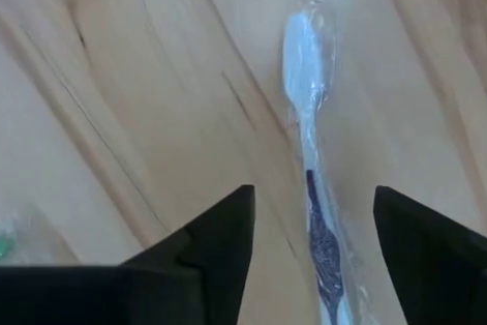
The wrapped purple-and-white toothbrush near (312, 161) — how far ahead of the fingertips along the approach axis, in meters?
0.026

